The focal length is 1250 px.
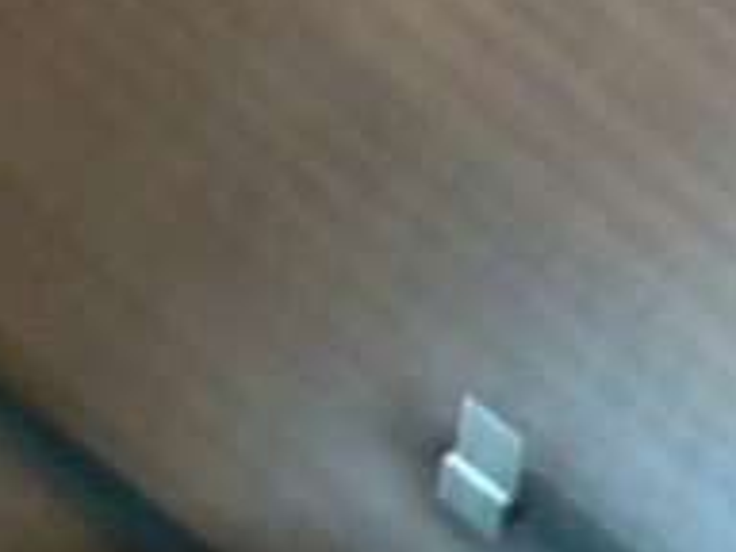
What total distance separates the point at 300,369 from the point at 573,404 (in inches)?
0.90

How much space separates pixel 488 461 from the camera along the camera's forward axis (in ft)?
0.340

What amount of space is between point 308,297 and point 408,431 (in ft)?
0.045

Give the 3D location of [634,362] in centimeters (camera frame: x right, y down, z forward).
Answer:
(2.2, 0.7, 10.6)

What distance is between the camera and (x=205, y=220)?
102 mm

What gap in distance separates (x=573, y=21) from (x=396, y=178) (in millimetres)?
20

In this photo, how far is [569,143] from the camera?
10.7cm

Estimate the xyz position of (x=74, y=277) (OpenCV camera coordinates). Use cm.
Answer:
(-2.4, 0.0, 10.0)

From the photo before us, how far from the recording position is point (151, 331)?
101 mm

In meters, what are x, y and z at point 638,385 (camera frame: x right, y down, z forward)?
(0.022, 0.009, 0.106)

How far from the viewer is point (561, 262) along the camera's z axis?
10.6cm

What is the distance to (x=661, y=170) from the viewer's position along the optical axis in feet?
0.355

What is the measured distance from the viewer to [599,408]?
0.345 feet

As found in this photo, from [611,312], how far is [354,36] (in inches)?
1.24

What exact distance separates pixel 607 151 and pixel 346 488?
3.6cm

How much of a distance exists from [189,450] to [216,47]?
0.033m

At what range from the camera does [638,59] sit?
0.109m

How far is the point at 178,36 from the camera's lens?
10.3 centimetres
